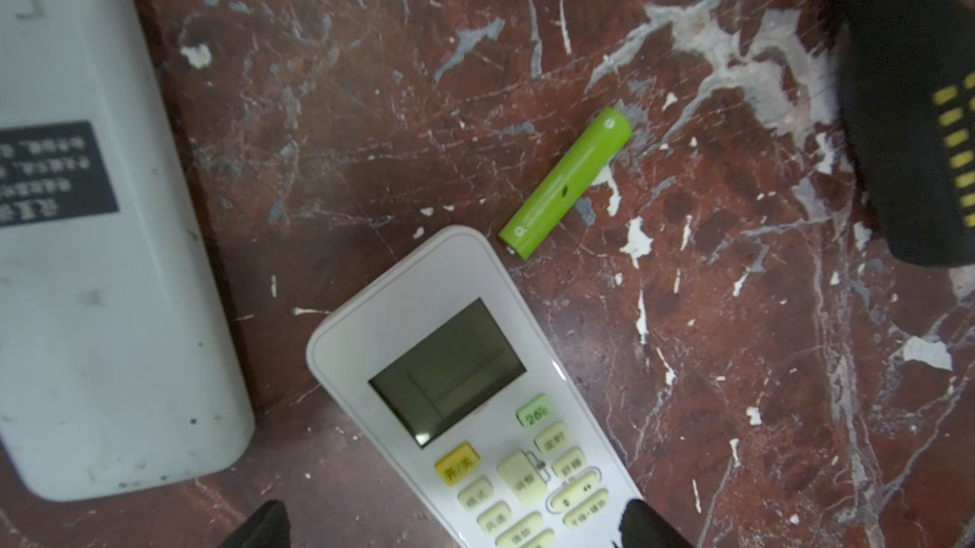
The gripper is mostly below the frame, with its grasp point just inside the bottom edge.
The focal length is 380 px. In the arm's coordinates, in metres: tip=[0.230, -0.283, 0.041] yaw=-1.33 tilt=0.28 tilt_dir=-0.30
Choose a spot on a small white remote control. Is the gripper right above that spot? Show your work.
Small white remote control: at (478, 438)
Where the gripper would land: (443, 485)
Offset right in the image ≈ 0.010 m
Offset up in the image ≈ 0.013 m
Image right, in the arm's axes = (cos(yaw), sin(yaw)) = (cos(-1.33), sin(-1.33)) = (0.238, -0.971)
Image up, in the arm's axes = (-sin(yaw), cos(yaw)) = (0.971, 0.238)
Move = offset right × image right + offset up × image up = 0.010 × (0.238, -0.971) + 0.013 × (0.971, 0.238) = (0.015, -0.007) m
Target = tip + move = (0.230, -0.283) + (0.015, -0.007) = (0.245, -0.290) m
Length of the move = √(0.015² + (-0.007)²) = 0.017 m
Lined up (within 0.02 m)? 0.017 < 0.02, so yes
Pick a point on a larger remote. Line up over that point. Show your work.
Larger remote: at (45, 231)
Where the gripper would land: (443, 485)
Offset right in the image ≈ -0.084 m
Offset up in the image ≈ 0.067 m
Image right, in the arm's axes = (cos(yaw), sin(yaw)) = (cos(-1.33), sin(-1.33)) = (0.238, -0.971)
Image up, in the arm's axes = (-sin(yaw), cos(yaw)) = (0.971, 0.238)
Move = offset right × image right + offset up × image up = -0.084 × (0.238, -0.971) + 0.067 × (0.971, 0.238) = (0.045, 0.098) m
Target = tip + move = (0.230, -0.283) + (0.045, 0.098) = (0.275, -0.185) m
Length of the move = √(0.045² + 0.098²) = 0.108 m
Lined up to begin with (within 0.02 m)? 0.108 ≥ 0.02, so no
